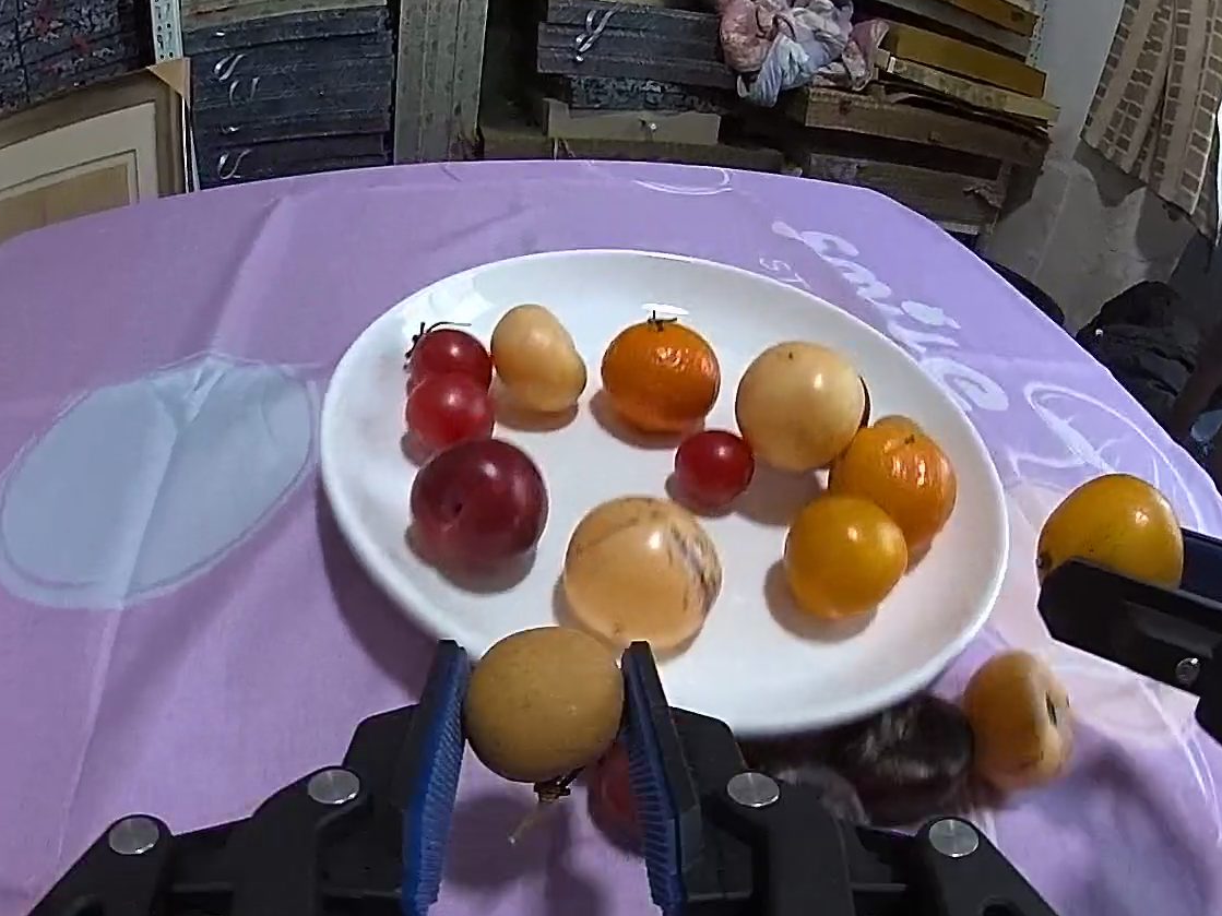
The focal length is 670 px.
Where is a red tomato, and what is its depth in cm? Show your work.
Pixel: (714, 463)
Opposite edges: (674, 469), (754, 469)
Size in pixels = 754 − 674 = 80 px
Actual size ≈ 2.9 cm
Depth = focal length × actual size / size in pixels = 670 × 2.9 / 80 = 24.3 cm
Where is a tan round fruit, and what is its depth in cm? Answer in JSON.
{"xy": [799, 394], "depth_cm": 21.1}
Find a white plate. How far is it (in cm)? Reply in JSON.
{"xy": [762, 665], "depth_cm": 19.3}
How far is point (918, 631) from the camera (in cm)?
19.0
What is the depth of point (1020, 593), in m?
0.229
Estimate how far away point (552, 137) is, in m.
1.166
